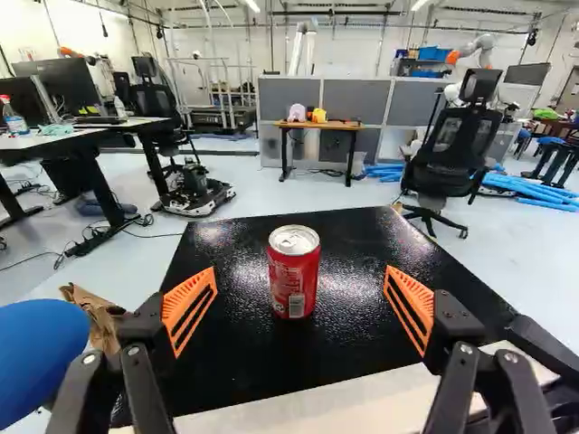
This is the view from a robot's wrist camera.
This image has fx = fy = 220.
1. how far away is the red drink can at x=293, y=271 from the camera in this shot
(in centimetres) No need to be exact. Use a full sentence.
Measured from the camera, the red drink can at x=293, y=271 is 22 centimetres away.
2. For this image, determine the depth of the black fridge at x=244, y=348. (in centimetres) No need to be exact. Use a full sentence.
The distance from the camera to the black fridge at x=244, y=348 is 24 centimetres.
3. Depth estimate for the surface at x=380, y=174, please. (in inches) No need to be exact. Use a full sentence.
The camera sees the surface at x=380, y=174 at a depth of 116 inches.
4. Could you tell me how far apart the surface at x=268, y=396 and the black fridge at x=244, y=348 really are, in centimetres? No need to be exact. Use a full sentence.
The distance separating the surface at x=268, y=396 and the black fridge at x=244, y=348 is roughly 5 centimetres.
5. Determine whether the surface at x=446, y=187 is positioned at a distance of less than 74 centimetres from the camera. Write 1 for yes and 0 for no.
0
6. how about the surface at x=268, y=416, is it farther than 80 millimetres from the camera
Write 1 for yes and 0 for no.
1
